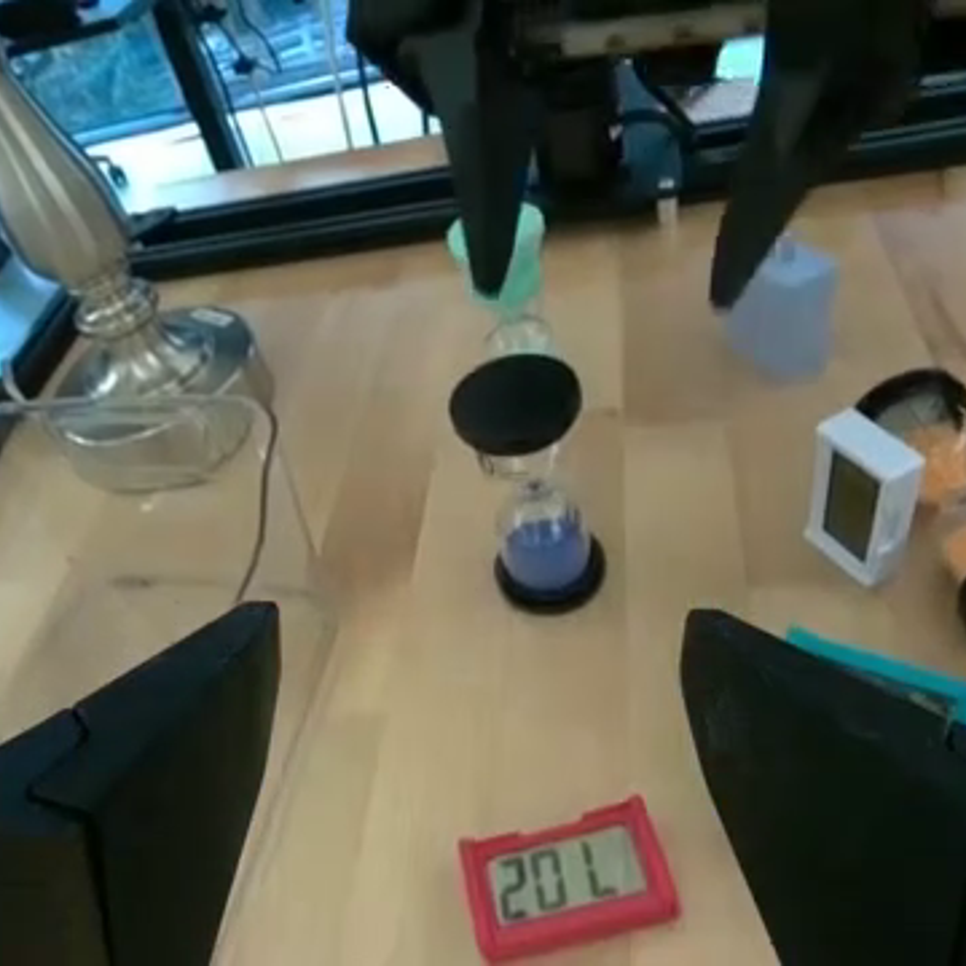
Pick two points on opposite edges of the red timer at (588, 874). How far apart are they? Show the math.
Actual size ≈ 6.3 cm
Edges: (470, 906), (667, 854)
Size in pixels = √((667 - 470)² + (906 - 854)²) = 204 px
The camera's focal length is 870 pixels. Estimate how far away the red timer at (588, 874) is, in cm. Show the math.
Distance = focal length × actual size / size in pixels = 870 × 6.3 / 204 = 26.9 cm
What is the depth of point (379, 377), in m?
0.502
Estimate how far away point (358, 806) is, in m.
0.319
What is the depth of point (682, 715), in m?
0.312
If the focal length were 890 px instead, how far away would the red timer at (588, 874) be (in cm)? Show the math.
Distance = focal length × actual size / size in pixels = 890 × 6.3 / 204 = 27.5 cm
